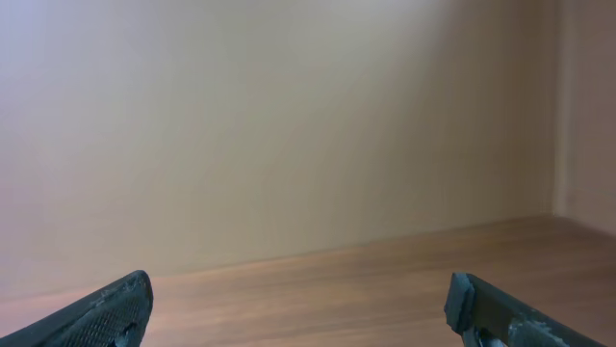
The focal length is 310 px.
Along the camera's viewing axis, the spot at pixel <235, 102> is 58.0 cm out.
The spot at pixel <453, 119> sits 60.6 cm from the camera.
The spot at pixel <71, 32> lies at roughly 54.0 cm from the camera.
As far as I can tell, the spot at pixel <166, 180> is 60.8 cm from the camera.
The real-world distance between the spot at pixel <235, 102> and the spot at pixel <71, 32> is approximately 30.4 cm.
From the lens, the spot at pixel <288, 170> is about 61.3 cm away.
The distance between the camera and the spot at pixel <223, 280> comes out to 59.0 cm.
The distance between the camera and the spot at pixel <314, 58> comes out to 56.8 cm.
